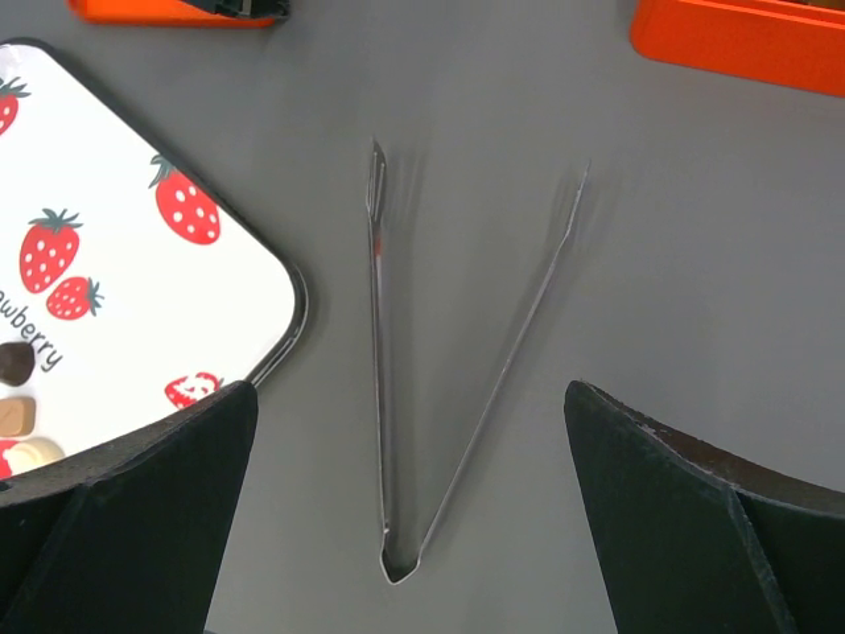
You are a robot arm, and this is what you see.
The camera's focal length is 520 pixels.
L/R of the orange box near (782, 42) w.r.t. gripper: right
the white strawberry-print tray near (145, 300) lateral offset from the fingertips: left 7.4 inches
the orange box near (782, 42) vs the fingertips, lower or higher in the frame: higher
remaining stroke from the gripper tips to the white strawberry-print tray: 6.4 inches
